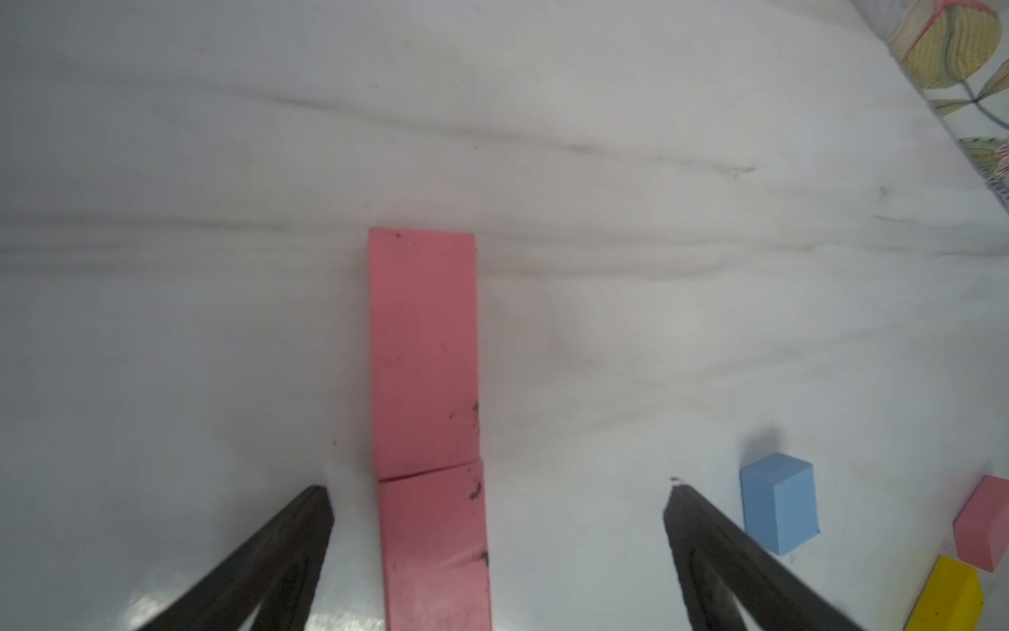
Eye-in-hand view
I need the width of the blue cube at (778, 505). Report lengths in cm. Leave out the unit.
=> 3.2
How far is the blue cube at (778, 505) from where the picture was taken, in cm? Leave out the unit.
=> 15.0
